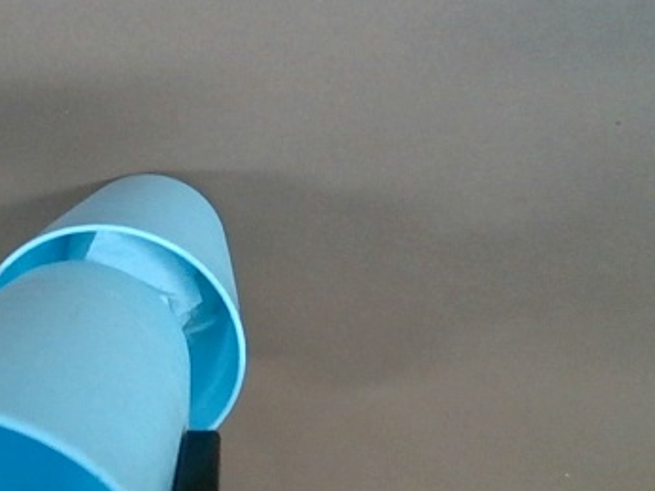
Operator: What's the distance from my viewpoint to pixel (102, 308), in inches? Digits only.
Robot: 6
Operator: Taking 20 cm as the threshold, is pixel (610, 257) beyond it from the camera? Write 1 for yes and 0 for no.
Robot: 1
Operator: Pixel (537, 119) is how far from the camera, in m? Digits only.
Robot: 0.27
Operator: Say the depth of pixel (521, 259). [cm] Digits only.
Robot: 29
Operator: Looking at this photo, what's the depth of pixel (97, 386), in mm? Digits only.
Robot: 137
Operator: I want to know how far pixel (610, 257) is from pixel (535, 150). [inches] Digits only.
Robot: 2
